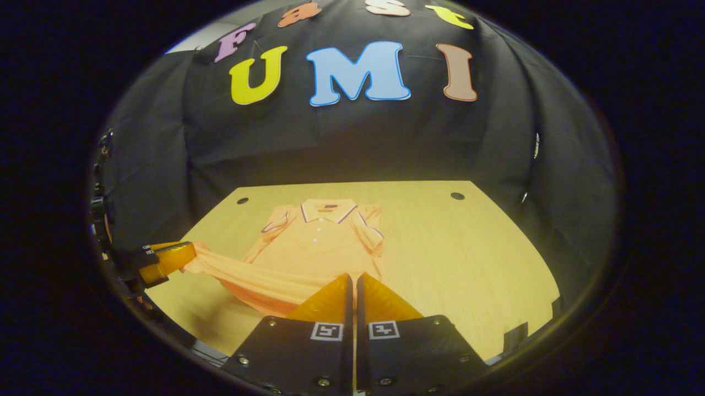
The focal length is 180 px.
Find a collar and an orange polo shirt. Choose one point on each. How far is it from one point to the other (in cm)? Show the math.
Collar: at (341, 207), depth ~ 51.1 cm
Orange polo shirt: at (321, 238), depth ~ 40.7 cm
Difference in the image plane ~ 9.2 cm
Depth difference = 51.1 - 40.7 = 10.4 cm
Straight-line distance = sqrt(difference in the image plane**2 + depth difference**2) = sqrt(9.2**2 + 10.4**2) = 13.9 cm
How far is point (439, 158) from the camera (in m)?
0.593
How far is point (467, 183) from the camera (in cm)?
61.8
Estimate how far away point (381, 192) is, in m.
0.597
